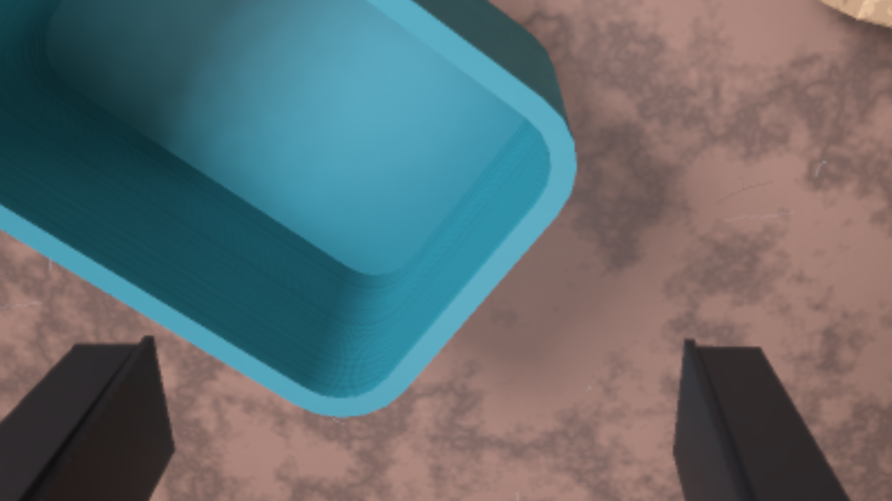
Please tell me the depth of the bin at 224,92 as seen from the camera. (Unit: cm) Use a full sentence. From the lens, the bin is about 23.9 cm away.
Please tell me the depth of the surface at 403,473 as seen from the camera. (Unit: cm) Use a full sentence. From the lens, the surface at 403,473 is about 29.1 cm away.
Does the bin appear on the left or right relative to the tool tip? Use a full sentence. To center on the bin, the arm must translate left.
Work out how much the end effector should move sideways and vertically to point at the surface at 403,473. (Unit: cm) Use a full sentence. The end effector points straight at the surface at 403,473 after shifting 2.6 cm to the left and 15.4 cm down.
